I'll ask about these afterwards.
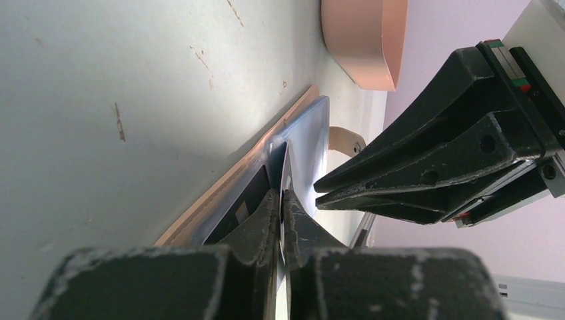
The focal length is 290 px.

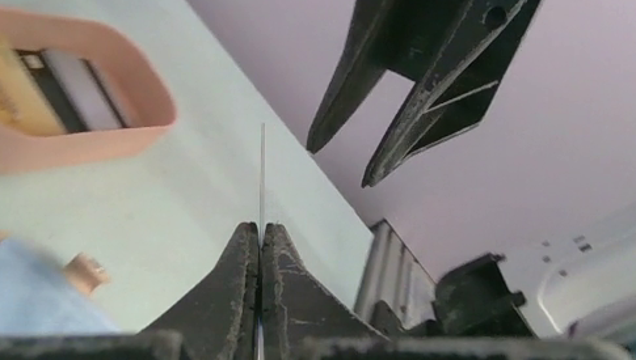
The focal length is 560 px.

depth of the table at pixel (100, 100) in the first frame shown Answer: The range from the camera to the table at pixel (100, 100) in the first frame shown is 7.3 cm.
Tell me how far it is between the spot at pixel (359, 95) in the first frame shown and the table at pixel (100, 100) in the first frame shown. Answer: From the spot at pixel (359, 95) in the first frame shown to the table at pixel (100, 100) in the first frame shown it is 33.2 cm.
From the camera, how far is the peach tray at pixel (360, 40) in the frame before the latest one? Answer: Along the camera's viewing axis, the peach tray at pixel (360, 40) in the frame before the latest one is 19.1 cm out.
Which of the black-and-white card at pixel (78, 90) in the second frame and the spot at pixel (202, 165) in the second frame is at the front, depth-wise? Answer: Between the black-and-white card at pixel (78, 90) in the second frame and the spot at pixel (202, 165) in the second frame, the one closer to the camera is the black-and-white card at pixel (78, 90) in the second frame.
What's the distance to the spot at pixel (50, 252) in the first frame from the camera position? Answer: From the lens, the spot at pixel (50, 252) in the first frame is about 6.7 cm away.
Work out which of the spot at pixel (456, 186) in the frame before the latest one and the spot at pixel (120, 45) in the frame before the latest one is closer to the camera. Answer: Between the spot at pixel (120, 45) in the frame before the latest one and the spot at pixel (456, 186) in the frame before the latest one, the nearer to the camera turns out to be the spot at pixel (120, 45) in the frame before the latest one.
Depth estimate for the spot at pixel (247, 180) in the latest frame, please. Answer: The spot at pixel (247, 180) in the latest frame lies at roughly 56.3 cm from the camera.
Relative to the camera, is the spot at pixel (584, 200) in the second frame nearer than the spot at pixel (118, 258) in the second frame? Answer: No.
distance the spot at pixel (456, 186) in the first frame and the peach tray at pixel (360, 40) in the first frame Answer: The Euclidean distance from the spot at pixel (456, 186) in the first frame to the peach tray at pixel (360, 40) in the first frame measures 11.0 cm.
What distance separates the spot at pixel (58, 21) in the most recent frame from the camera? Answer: The z-distance from the camera to the spot at pixel (58, 21) in the most recent frame is 37.5 cm.
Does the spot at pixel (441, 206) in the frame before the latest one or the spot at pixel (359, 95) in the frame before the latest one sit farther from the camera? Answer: Checking the spot at pixel (441, 206) in the frame before the latest one against the spot at pixel (359, 95) in the frame before the latest one, the farther from the camera turns out to be the spot at pixel (359, 95) in the frame before the latest one.
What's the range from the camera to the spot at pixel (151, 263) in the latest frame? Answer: Relative to the camera, the spot at pixel (151, 263) in the latest frame sits at a depth of 37.5 cm.
